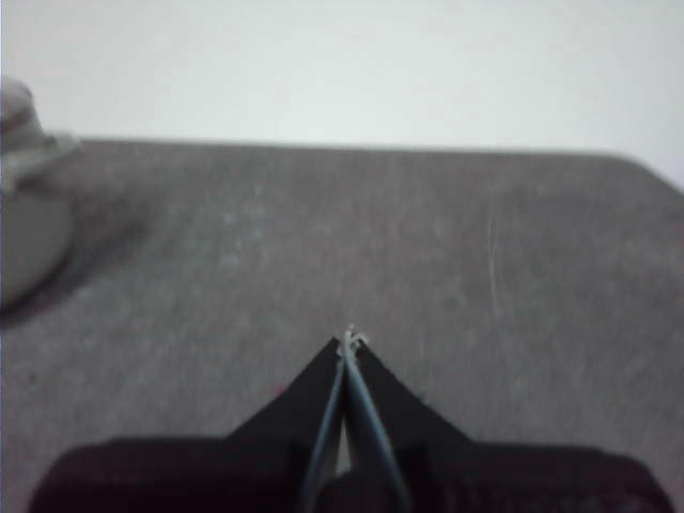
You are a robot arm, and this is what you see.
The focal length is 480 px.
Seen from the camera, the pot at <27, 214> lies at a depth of 346 millimetres.
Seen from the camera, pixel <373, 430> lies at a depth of 87 millimetres.
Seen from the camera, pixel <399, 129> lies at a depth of 747 millimetres.
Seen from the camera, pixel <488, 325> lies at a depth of 372 millimetres.
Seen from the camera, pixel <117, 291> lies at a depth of 398 millimetres.
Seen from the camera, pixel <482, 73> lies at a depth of 703 millimetres.
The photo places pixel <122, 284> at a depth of 406 millimetres.
